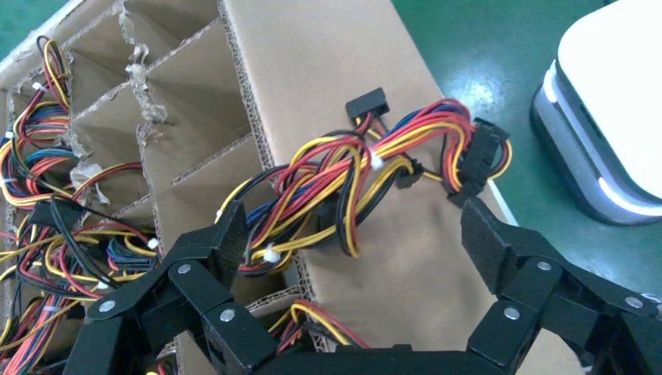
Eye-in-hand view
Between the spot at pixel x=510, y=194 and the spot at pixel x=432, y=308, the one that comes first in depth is the spot at pixel x=432, y=308.
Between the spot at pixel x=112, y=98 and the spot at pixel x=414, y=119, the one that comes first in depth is the spot at pixel x=414, y=119.
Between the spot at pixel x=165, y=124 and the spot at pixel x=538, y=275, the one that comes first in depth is the spot at pixel x=538, y=275.
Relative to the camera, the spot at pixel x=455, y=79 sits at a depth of one hundred two centimetres.
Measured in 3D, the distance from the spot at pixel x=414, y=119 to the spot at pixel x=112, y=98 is twenty-four centimetres.
